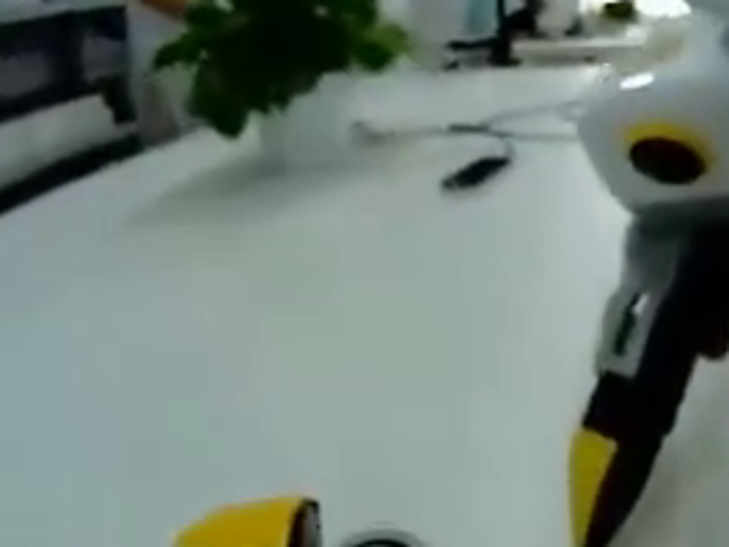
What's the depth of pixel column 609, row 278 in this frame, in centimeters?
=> Roughly 37.5 centimeters from the viewpoint.
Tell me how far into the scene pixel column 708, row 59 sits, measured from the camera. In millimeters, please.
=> The camera is 131 millimeters from pixel column 708, row 59.
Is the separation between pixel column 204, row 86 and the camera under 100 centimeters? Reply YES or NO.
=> YES
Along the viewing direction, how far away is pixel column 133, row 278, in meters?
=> It's 0.532 meters away.
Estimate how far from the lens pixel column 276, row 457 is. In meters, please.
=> It's roughly 0.276 meters from the lens.
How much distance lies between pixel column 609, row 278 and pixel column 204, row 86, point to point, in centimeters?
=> Somewhere around 60.0 centimeters.
